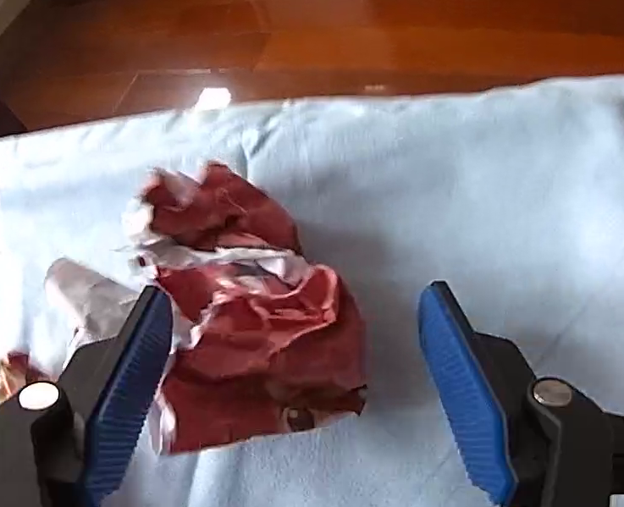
**Could you estimate how far point [504, 127] is from the camera?**
roughly 14.6 cm

**Measure how much further back point [46, 82] is relative to point [559, 157].**
roughly 111.0 cm

**Quick one: depth of point [91, 34]?**
roughly 129.5 cm

**which is nearer, point [609, 273] or point [334, 139]**
point [609, 273]

**I'd like the distance from the camera to point [234, 405].**
roughly 11.7 cm

